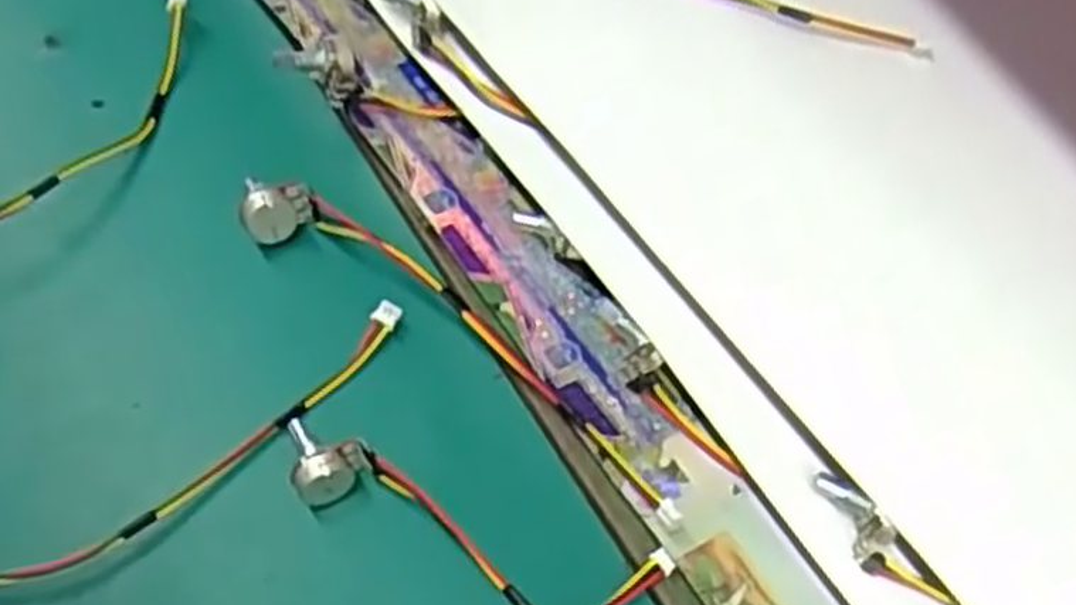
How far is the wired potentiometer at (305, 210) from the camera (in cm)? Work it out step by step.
Endpoints: (241, 217), (670, 504)
Physical span ≈ 15.4 cm
Span in pixels = √((670 - 241)² + (504 - 217)²) = 516 px
Focal length ≈ 1140 px
Depth = focal length · physical span / span in pixels = 1140 · 15.4 / 516 = 34.0 cm
